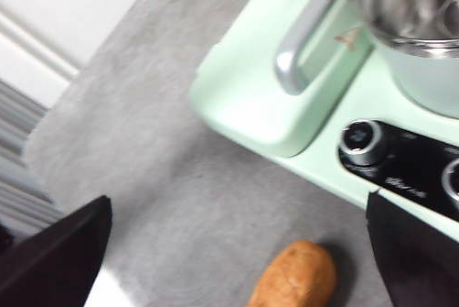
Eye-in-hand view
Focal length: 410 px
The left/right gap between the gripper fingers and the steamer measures 16.0 cm right.
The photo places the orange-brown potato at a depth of 31.5 cm.
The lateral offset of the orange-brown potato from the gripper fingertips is 3.9 cm right.
